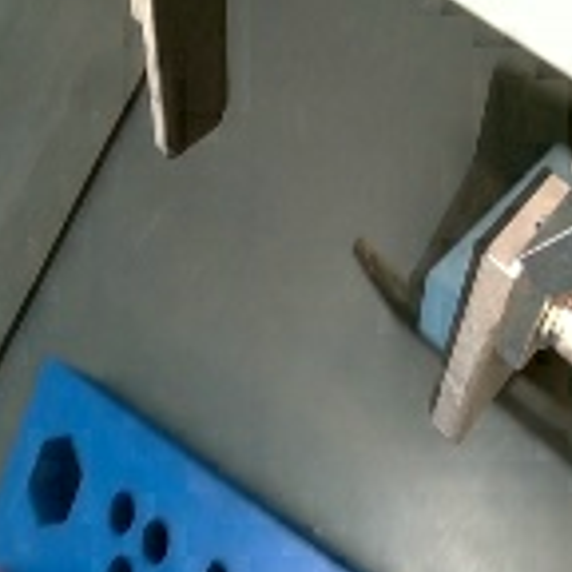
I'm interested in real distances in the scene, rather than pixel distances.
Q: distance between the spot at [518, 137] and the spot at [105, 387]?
281mm
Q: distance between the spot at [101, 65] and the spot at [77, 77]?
19mm
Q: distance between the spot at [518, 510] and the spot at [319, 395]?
117mm
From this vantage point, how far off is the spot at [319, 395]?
359mm
